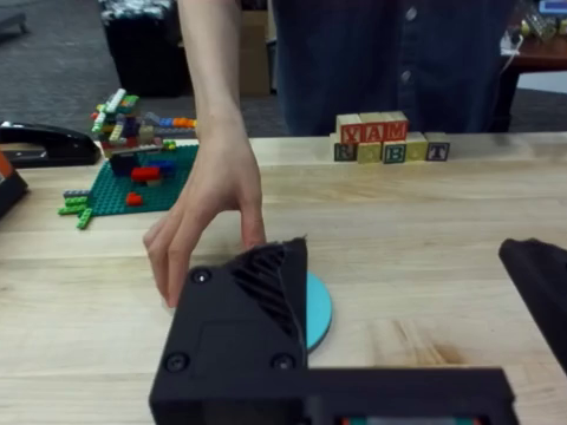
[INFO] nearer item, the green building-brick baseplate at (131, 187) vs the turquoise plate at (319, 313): turquoise plate
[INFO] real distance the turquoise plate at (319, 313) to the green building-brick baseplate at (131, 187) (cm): 31.4
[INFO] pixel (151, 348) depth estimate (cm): 35.7
